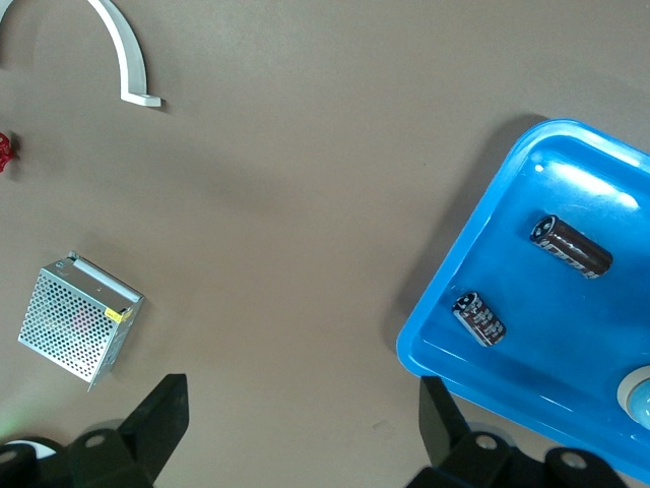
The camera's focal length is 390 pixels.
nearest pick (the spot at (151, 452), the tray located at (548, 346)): The spot at (151, 452).
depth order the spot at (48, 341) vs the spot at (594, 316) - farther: The spot at (48, 341).
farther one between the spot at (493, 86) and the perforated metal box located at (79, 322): The perforated metal box located at (79, 322).
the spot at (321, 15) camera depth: 329 mm.
